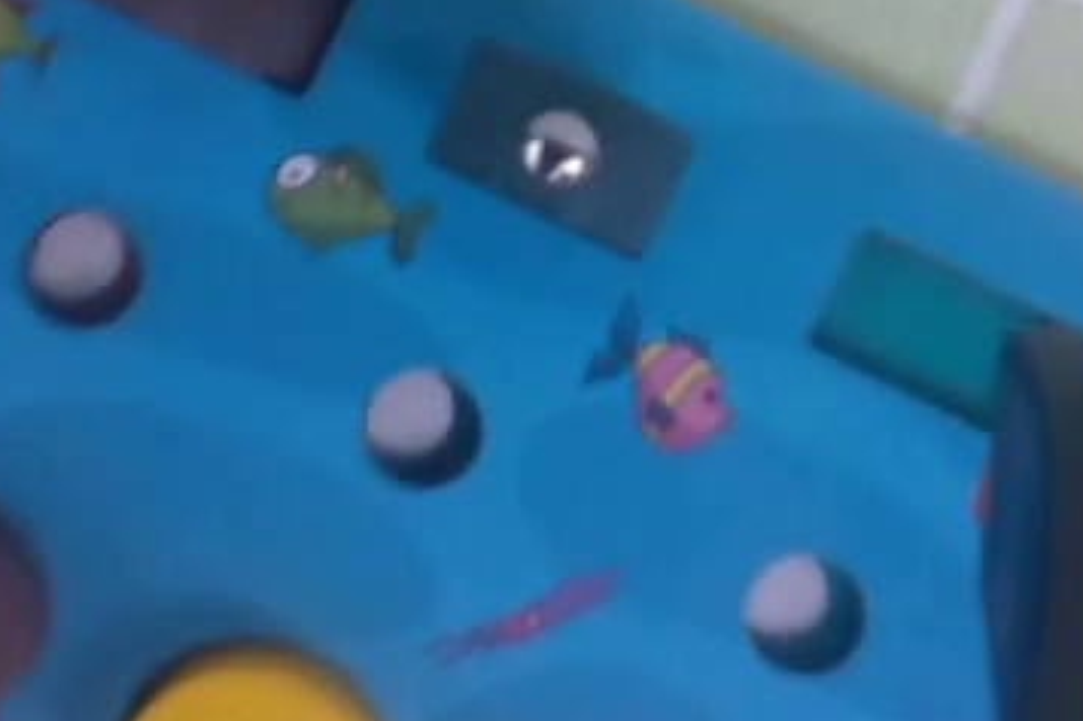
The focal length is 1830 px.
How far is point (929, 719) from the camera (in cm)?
19.8
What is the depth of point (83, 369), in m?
0.20
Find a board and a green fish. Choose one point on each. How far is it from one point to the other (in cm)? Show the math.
Board: at (524, 606), depth ~ 19.6 cm
Green fish: at (327, 196), depth ~ 19.5 cm
Gap across the image ~ 4.9 cm
Depth gap = 19.6 - 19.5 = 0.1 cm
Straight-line distance = sqrt(gap across the image**2 + depth gap**2) = sqrt(4.9**2 + 0.1**2) = 4.9 cm
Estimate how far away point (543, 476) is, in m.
0.20
